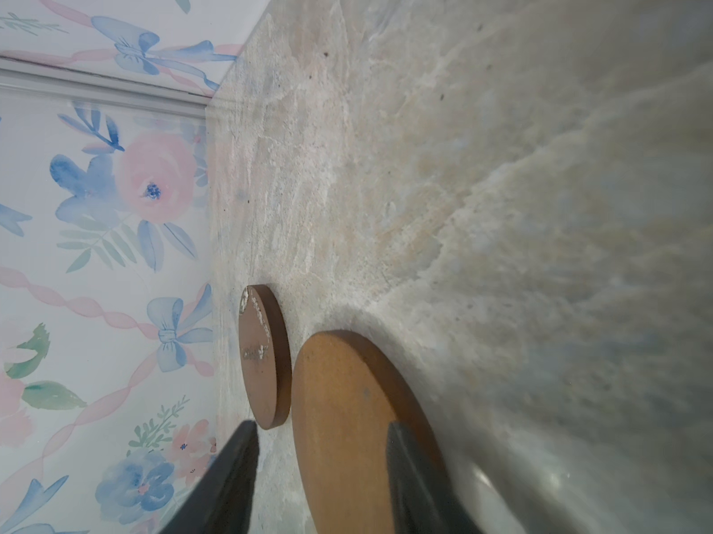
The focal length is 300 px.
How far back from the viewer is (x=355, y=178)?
5.18 inches

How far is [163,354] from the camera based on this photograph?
53.7 cm

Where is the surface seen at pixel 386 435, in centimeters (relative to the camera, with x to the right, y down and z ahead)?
(1.0, 5.4, 10.5)

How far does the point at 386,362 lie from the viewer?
11.7cm

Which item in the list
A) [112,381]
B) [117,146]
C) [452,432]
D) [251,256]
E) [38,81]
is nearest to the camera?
[452,432]

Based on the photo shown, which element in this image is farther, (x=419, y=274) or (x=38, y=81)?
(x=38, y=81)

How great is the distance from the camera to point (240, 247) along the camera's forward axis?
1.012 feet

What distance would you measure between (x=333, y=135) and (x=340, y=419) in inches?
4.83

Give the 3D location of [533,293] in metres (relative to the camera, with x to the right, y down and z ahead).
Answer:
(0.041, 0.006, 0.076)

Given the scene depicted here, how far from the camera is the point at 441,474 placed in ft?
0.325

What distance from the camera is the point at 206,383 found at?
59.7 cm

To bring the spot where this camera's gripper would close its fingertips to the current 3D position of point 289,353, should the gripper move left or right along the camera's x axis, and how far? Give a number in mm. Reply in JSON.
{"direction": "left", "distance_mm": 35}

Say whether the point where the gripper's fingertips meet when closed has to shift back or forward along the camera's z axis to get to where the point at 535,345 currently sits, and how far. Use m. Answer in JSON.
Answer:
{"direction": "back", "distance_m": 0.017}

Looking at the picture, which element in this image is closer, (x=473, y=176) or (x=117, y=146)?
(x=473, y=176)

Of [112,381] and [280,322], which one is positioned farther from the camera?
[112,381]

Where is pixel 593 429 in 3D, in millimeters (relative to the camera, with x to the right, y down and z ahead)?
(48, 31, 68)

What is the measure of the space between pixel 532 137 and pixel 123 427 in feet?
2.373

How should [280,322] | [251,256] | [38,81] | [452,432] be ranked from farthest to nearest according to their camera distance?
[38,81] > [251,256] > [280,322] > [452,432]

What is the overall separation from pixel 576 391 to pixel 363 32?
132 mm

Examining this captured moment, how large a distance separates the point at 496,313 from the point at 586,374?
0.021 m

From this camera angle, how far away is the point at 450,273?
9.4 centimetres

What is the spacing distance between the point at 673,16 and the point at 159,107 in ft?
1.909

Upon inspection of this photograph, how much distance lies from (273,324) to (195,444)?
591mm

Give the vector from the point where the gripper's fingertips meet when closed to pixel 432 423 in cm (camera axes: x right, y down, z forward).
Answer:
(3.7, -0.2, 1.0)

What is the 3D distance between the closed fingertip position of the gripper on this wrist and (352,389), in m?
0.030

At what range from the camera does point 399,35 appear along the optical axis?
106 mm

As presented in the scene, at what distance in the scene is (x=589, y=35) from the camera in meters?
0.065
